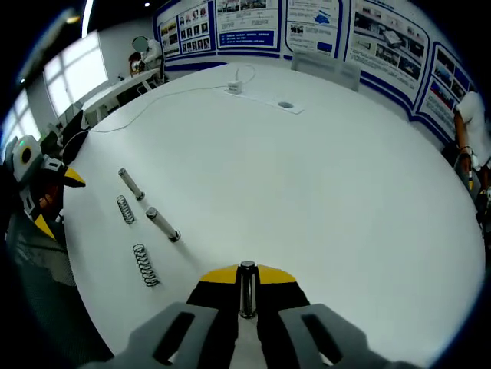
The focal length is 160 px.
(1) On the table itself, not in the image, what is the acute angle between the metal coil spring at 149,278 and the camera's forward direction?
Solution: 36°
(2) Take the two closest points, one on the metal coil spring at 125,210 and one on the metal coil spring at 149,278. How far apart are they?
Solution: 3.7 centimetres
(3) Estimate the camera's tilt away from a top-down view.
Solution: 39°
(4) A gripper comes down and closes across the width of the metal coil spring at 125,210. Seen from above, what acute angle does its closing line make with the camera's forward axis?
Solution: 40°
